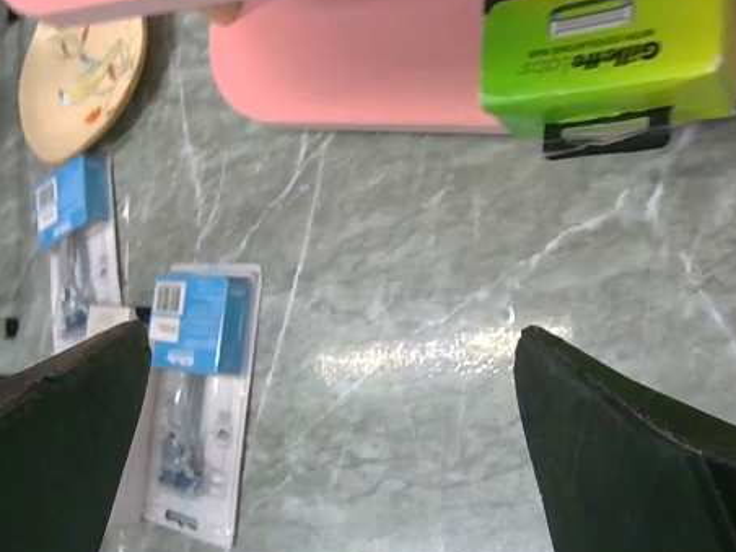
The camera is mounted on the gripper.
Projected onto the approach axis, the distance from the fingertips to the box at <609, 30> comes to 15.9 cm.
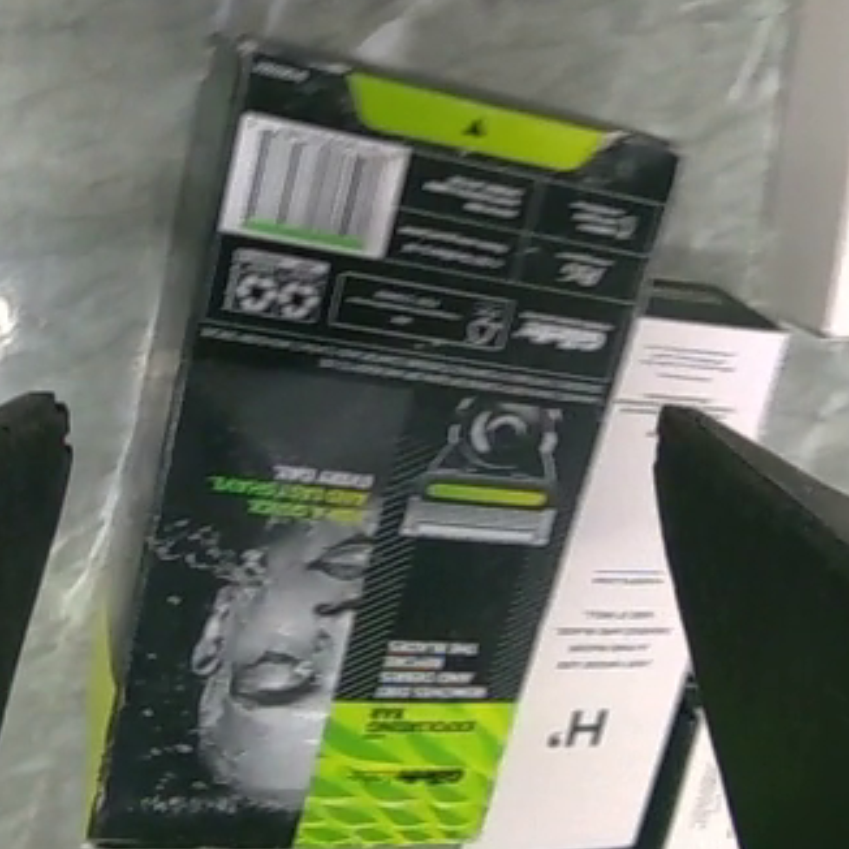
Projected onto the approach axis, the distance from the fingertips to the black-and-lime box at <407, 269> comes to 5.4 cm.
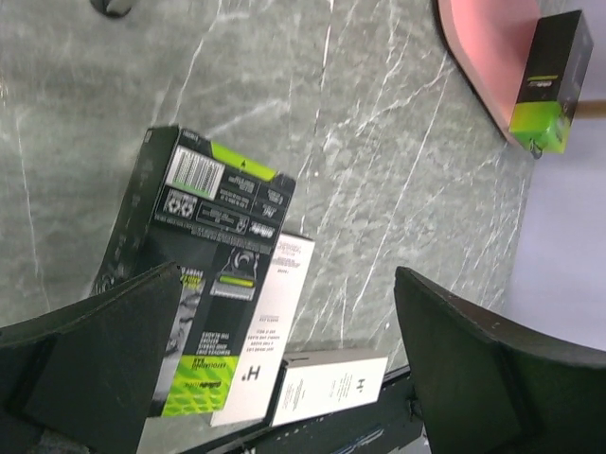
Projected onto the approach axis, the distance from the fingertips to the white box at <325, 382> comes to 3.8 cm.
